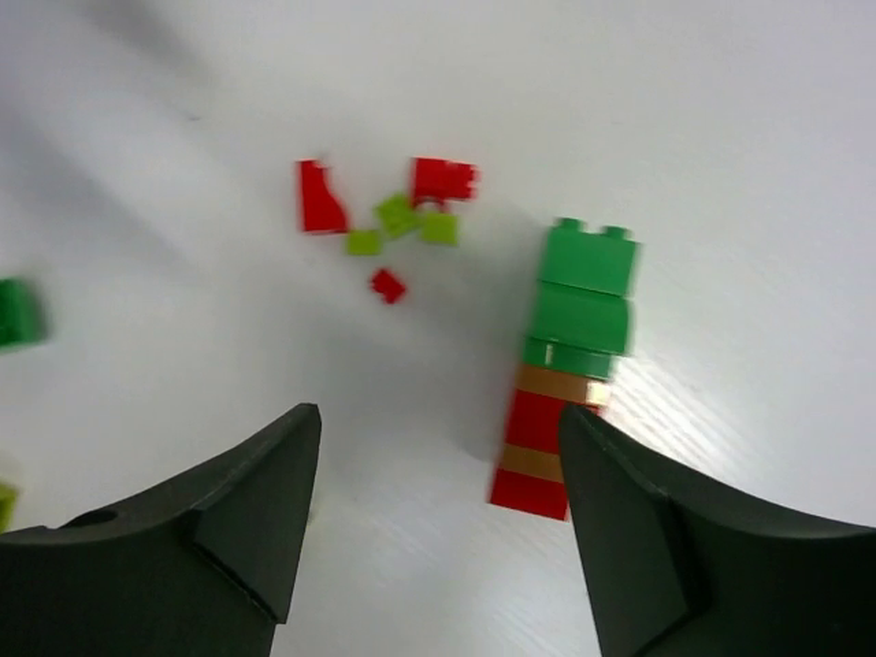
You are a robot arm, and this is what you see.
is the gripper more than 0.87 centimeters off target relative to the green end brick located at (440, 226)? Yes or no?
yes
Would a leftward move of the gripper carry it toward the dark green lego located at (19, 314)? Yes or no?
yes
